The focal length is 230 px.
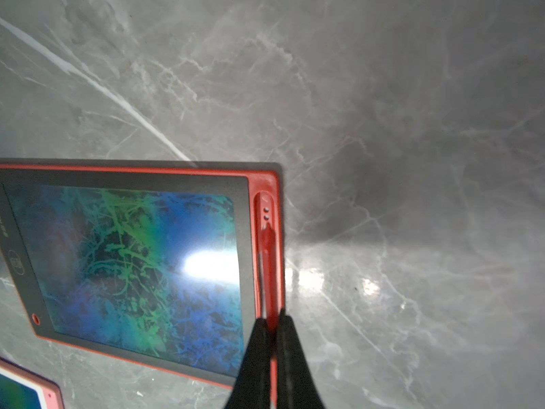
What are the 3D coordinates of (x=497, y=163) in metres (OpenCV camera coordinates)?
(0.092, -0.016, 0.100)

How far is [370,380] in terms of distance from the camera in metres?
0.14

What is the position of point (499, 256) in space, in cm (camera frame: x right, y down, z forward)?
(10.1, 2.2, 10.9)

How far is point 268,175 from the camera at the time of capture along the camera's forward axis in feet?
0.37

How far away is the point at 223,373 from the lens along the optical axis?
0.16 metres

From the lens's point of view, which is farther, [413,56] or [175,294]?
[175,294]

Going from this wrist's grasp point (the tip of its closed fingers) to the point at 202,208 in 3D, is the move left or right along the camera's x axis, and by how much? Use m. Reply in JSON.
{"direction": "left", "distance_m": 0.034}

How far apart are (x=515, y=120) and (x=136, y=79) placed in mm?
169

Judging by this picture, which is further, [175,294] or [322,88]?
[175,294]

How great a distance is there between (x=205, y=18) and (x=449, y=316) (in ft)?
0.58

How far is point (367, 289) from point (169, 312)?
12.7 centimetres

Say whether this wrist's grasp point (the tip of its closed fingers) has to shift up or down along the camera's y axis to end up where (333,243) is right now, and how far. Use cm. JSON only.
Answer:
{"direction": "up", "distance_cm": 3.1}

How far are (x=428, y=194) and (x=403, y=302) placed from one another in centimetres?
5.4

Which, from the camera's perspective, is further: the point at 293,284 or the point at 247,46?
the point at 293,284

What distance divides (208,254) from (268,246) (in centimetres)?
3.8

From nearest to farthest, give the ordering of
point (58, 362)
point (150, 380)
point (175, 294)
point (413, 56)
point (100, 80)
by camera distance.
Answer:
point (413, 56) → point (100, 80) → point (175, 294) → point (150, 380) → point (58, 362)

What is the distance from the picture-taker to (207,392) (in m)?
0.17

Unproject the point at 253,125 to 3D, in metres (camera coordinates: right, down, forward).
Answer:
(-0.009, -0.036, 0.111)

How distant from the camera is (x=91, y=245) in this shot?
151 millimetres

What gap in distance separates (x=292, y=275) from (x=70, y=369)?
0.24 metres

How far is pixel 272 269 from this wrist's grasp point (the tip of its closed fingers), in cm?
3.6

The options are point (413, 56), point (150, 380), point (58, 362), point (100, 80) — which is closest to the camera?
point (413, 56)

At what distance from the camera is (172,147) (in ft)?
0.40

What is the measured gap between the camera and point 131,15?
0.11 metres

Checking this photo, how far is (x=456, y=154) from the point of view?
101mm

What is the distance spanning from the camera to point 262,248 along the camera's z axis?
0.12 metres

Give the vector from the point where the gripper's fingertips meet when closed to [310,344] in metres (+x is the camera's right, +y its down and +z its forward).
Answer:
(0.028, 0.030, 0.047)
